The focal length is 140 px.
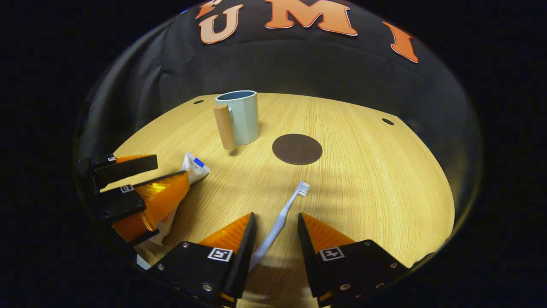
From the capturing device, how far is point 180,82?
47.0cm

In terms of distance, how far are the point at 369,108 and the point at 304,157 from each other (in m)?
0.475

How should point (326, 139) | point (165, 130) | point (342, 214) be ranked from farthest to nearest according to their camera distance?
point (165, 130), point (326, 139), point (342, 214)

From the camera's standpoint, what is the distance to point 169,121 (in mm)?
400

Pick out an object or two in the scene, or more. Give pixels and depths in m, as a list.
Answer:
- toothbrush (280, 220): 0.137 m

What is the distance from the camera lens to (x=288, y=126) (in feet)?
1.005

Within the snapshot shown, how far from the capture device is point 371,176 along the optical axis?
0.595 ft

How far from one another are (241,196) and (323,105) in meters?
0.439

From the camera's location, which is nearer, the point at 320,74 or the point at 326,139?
the point at 326,139

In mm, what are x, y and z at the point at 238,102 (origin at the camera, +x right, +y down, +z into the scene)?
(-58, -99, 194)

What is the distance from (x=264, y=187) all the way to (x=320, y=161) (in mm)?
100

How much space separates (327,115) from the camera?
0.363 m

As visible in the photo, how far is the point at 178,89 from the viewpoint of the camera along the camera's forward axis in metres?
0.495

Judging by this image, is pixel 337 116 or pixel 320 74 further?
pixel 320 74

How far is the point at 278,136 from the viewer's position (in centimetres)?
27.3

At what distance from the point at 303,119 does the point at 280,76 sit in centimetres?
31.3

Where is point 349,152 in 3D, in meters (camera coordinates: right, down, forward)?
(0.139, -0.011, 0.228)

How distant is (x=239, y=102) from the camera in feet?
0.641
